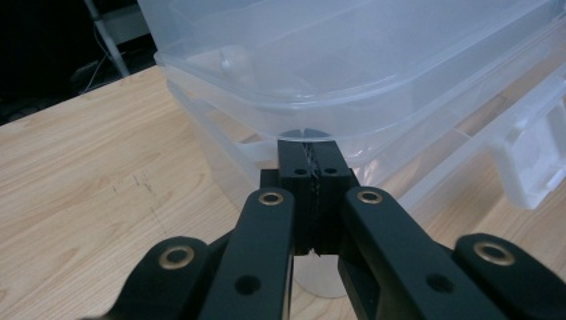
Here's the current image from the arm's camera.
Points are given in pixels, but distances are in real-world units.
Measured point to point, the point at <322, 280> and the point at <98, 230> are nineteen centimetres apart.
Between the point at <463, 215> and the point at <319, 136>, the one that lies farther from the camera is the point at <463, 215>.
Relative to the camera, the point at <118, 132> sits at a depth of thirty-three centimetres.
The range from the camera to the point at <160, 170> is twenty-eight centimetres.
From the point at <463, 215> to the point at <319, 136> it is seventeen centimetres.
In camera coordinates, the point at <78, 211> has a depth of twenty-five centimetres.
